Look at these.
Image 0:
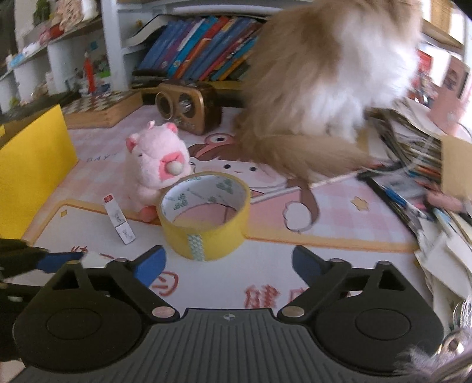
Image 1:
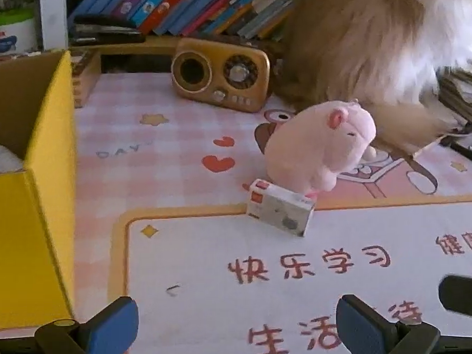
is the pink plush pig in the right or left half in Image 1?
right

